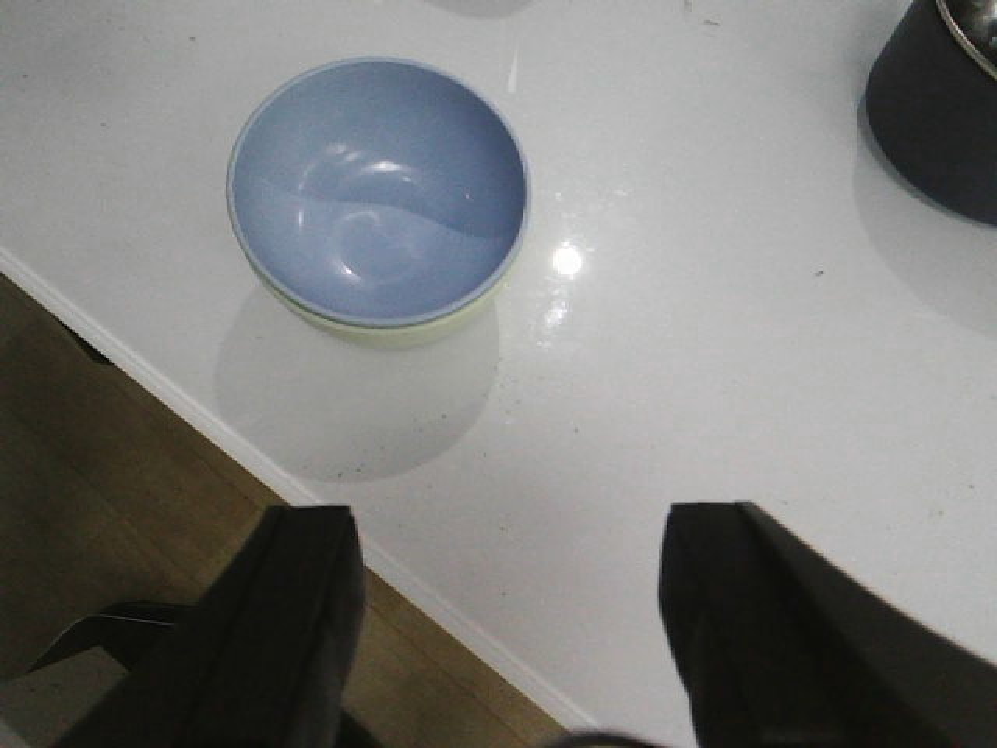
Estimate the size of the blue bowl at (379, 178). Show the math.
Physical span ≈ 13.2 cm
Edges: (228, 195), (525, 195)
Apparent span = 525 − 228 = 297 px
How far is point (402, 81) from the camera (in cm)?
36.9
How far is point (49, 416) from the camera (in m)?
1.249
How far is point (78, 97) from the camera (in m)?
0.447
